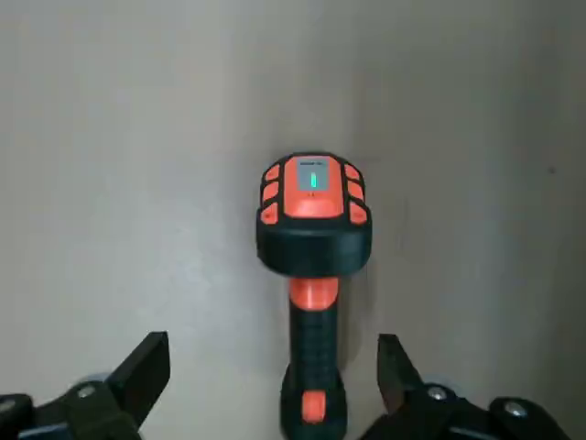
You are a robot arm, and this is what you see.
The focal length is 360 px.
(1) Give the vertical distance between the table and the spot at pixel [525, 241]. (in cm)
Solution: 0 cm
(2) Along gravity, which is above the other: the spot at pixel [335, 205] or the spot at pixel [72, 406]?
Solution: The spot at pixel [72, 406]
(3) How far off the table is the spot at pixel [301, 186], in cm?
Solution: 6 cm
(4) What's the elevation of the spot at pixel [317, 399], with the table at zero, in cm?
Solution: 6 cm
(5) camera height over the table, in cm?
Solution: 28 cm
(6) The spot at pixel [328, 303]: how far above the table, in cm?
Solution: 7 cm
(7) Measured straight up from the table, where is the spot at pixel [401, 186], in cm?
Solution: 0 cm
